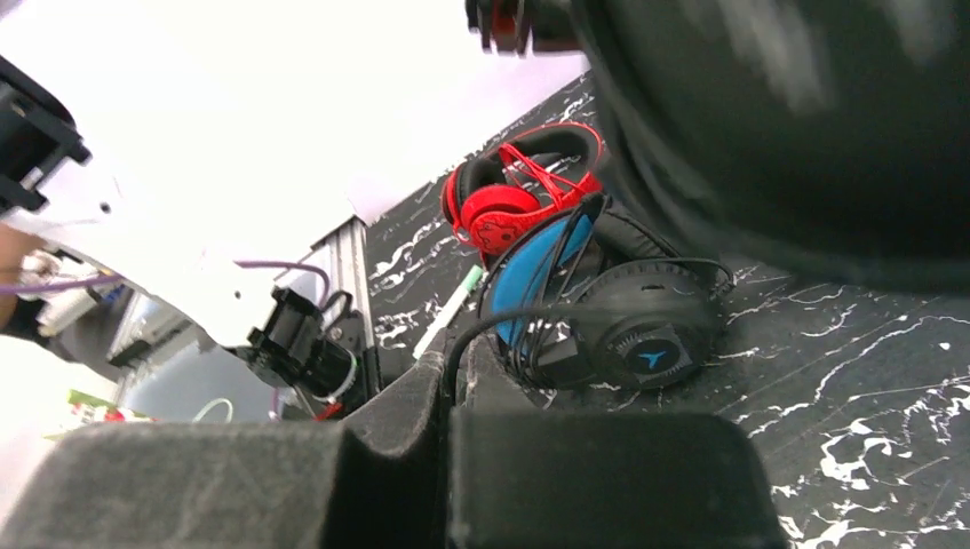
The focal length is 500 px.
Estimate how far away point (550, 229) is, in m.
0.47
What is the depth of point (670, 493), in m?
0.03
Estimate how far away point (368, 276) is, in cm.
68.7
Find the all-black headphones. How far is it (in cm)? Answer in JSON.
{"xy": [637, 348], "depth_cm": 33.4}
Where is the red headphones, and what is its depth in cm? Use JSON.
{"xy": [490, 208], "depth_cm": 50.2}
